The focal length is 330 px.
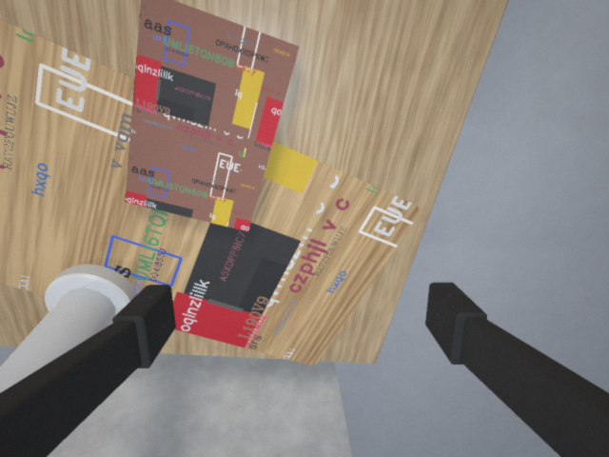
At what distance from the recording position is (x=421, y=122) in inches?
12.34

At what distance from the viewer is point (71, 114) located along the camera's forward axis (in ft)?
0.946

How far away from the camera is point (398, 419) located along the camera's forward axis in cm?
186.0

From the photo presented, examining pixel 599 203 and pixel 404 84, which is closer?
pixel 404 84

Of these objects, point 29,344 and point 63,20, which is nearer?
point 63,20

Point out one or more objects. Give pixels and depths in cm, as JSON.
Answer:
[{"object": "book", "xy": [204, 112], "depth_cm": 27.9}]

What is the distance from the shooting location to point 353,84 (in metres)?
0.293

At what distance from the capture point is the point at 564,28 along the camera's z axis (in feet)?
3.219

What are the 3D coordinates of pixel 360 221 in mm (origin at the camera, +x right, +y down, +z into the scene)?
(60, -8, 359)

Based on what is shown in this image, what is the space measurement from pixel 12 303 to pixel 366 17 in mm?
474

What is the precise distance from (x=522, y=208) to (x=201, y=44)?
4.480 feet

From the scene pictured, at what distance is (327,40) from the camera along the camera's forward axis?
276 millimetres

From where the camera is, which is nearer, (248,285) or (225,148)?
(225,148)

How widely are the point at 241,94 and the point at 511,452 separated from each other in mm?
2777

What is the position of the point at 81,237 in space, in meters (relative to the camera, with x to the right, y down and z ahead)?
(-0.232, 0.009, 0.344)

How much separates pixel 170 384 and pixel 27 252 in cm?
38.5

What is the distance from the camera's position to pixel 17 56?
265 mm

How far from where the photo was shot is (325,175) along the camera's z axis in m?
0.331
